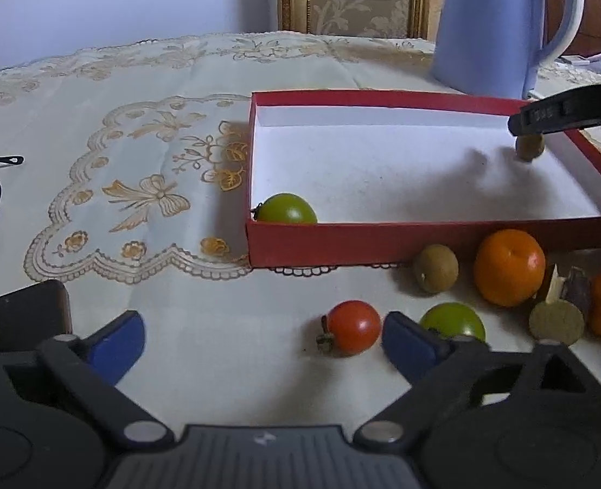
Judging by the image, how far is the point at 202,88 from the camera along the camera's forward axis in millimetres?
444

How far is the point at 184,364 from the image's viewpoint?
0.183 m

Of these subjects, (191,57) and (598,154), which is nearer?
(598,154)

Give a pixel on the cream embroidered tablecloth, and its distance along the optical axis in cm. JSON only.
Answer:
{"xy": [145, 135], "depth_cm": 35.2}

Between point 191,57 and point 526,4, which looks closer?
point 526,4

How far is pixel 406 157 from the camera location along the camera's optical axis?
327 millimetres

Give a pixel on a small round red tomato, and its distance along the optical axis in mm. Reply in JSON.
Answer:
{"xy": [352, 326], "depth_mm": 182}

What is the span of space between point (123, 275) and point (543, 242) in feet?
0.873

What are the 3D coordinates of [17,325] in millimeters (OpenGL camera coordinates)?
(-150, -47, -176)

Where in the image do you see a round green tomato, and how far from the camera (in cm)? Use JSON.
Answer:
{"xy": [454, 321], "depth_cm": 17.2}

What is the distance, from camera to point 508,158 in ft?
1.108

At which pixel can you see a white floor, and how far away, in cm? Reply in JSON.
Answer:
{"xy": [285, 310], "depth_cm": 21.1}

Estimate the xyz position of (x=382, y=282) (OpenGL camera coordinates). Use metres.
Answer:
(0.047, -0.022, -0.227)

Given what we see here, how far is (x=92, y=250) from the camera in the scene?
236 millimetres

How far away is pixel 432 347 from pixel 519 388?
3.4 centimetres

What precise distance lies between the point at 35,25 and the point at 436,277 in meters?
1.026

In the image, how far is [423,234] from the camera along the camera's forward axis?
0.717ft

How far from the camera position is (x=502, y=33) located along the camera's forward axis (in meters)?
0.401

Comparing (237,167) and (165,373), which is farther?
(237,167)

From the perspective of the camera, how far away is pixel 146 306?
206 millimetres

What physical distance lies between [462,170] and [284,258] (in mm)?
184
